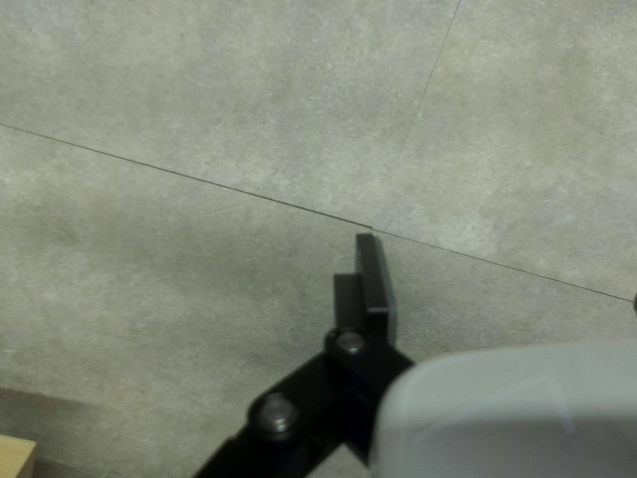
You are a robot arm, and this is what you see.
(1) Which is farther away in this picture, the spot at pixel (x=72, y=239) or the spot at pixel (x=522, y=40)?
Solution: The spot at pixel (x=72, y=239)
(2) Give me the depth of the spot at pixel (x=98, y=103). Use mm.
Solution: Roughly 244 millimetres
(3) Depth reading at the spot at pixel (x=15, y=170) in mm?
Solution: Roughly 259 millimetres
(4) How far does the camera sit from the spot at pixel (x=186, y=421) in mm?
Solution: Roughly 342 millimetres
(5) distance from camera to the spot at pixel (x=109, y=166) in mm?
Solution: Roughly 259 millimetres
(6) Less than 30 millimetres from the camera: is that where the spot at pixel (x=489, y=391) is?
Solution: No
